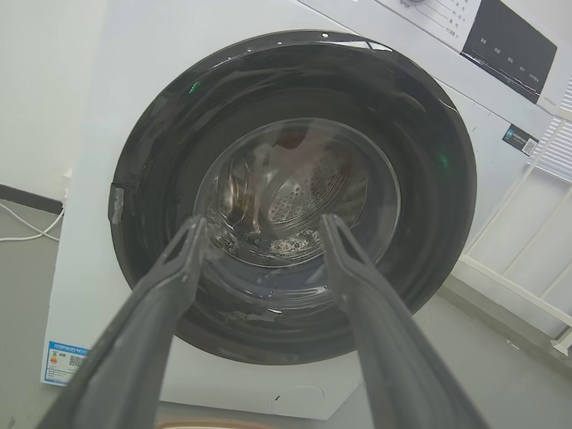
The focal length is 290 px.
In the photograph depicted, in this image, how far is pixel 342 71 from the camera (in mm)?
340

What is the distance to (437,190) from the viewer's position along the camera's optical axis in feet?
1.37

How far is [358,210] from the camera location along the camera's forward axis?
1.555 feet

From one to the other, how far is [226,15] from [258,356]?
1.643 feet

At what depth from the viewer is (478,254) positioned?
5.585 ft

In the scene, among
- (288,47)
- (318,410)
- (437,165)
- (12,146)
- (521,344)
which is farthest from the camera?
(521,344)

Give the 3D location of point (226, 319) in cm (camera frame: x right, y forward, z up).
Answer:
(-9.6, 46.7, -16.8)

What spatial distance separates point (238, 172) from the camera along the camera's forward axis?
1.380ft

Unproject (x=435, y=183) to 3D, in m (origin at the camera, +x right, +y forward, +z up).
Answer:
(0.209, 0.415, 0.044)

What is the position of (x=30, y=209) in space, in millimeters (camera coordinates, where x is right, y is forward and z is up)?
(-872, 924, 16)

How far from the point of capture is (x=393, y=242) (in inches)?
18.23

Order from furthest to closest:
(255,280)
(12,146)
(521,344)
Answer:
(521,344) → (12,146) → (255,280)

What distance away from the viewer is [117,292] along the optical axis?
43.6 centimetres

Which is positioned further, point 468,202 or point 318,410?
point 318,410

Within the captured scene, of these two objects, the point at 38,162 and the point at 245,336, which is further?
the point at 38,162

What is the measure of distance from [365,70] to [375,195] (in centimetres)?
18.4

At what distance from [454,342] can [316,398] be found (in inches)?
34.91

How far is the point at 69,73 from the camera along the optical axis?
0.79 m

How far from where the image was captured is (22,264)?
73.1 cm

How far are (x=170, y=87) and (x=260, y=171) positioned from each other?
0.17 meters

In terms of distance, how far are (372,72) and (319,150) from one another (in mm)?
122

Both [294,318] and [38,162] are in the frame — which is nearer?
[294,318]

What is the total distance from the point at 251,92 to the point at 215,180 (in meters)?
0.13
